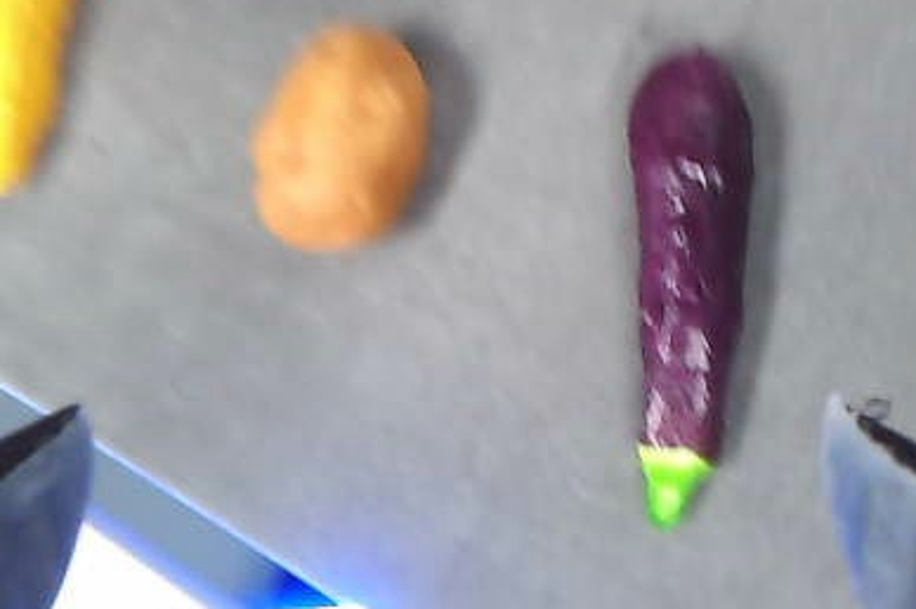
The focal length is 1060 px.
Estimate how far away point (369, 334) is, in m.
0.43
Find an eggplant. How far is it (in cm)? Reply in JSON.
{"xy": [692, 126], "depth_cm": 36.8}
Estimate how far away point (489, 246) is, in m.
0.42
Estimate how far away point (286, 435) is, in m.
0.44
